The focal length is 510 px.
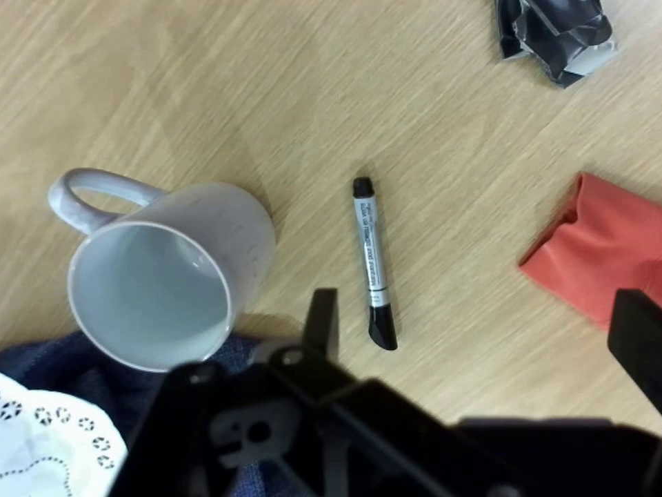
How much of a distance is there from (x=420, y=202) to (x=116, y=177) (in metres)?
0.204

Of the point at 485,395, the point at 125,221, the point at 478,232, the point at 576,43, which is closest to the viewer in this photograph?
the point at 125,221

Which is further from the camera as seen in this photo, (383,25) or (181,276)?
(181,276)

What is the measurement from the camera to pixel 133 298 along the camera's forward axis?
0.328 metres

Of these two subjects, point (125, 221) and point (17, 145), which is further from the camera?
point (17, 145)

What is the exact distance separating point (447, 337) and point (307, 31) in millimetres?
253

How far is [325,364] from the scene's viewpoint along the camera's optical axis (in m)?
0.114

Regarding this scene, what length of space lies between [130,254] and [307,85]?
162 mm

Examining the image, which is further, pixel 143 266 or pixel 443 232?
pixel 443 232

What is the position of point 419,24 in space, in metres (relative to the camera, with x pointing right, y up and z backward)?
(0.059, 0.149, -0.334)

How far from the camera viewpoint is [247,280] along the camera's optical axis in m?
0.306

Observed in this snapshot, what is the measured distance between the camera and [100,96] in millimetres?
374

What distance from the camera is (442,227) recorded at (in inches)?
14.87

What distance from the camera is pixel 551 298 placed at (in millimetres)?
384

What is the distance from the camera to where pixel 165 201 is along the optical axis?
0.307 m

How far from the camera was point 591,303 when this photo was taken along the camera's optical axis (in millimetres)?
360

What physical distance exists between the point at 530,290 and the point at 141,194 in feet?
0.947

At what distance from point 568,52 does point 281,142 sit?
0.201 meters

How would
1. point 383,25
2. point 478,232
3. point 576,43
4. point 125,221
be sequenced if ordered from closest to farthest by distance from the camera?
point 125,221 < point 576,43 < point 383,25 < point 478,232

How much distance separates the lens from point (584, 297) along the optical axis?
1.181 feet

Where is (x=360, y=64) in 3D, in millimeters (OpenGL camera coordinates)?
(21, 126, -347)

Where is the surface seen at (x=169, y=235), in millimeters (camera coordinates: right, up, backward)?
(-115, 9, -375)

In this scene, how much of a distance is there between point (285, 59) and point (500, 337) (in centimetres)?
26.7
